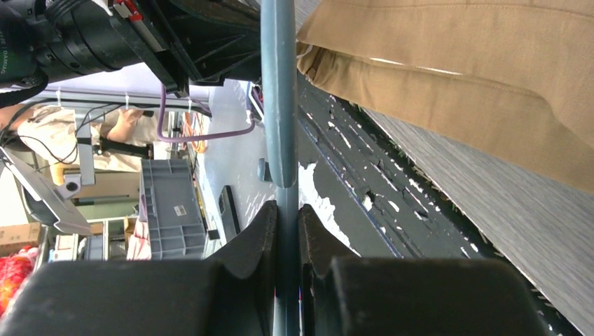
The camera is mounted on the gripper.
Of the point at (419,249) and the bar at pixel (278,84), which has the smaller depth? bar at pixel (278,84)
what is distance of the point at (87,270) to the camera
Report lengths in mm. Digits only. 33
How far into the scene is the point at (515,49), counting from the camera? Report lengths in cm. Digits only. 16.4
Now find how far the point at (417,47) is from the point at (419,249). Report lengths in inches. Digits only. 6.2
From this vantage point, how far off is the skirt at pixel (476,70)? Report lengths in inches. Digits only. 7.4
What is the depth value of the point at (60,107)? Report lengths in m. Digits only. 0.666
